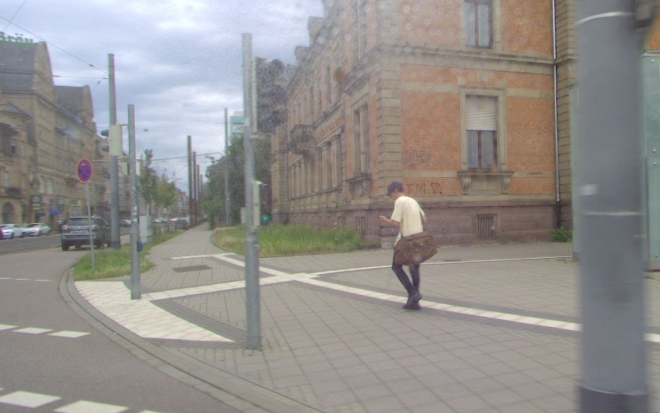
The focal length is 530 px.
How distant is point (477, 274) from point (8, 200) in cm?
7079

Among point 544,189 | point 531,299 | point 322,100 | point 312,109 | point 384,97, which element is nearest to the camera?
point 531,299

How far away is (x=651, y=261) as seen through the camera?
284 centimetres

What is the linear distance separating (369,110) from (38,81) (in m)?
75.9

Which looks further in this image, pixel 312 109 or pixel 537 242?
pixel 312 109

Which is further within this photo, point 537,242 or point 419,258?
point 537,242

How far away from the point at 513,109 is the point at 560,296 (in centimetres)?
1236

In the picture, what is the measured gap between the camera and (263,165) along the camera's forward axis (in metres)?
58.7

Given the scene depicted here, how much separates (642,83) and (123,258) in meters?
15.3

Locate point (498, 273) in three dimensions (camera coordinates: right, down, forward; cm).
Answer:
(343, 131, 1036)

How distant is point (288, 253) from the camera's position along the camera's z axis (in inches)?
660

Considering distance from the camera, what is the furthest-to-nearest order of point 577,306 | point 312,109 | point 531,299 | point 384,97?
point 312,109
point 384,97
point 531,299
point 577,306

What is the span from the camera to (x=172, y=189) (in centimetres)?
5077

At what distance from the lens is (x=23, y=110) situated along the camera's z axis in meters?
71.8

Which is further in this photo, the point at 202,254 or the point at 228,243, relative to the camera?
the point at 228,243

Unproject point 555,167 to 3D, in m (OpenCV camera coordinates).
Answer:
(8.50, -1.43, 18.93)

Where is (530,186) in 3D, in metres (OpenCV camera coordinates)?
(7.46, -0.72, 18.76)

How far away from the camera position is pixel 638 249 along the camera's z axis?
110 inches

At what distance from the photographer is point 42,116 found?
82539 mm

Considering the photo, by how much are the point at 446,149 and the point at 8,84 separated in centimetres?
8006

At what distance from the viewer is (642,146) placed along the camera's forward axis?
2.82 meters

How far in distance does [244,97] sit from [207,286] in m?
5.77

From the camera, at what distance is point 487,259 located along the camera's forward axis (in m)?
14.2
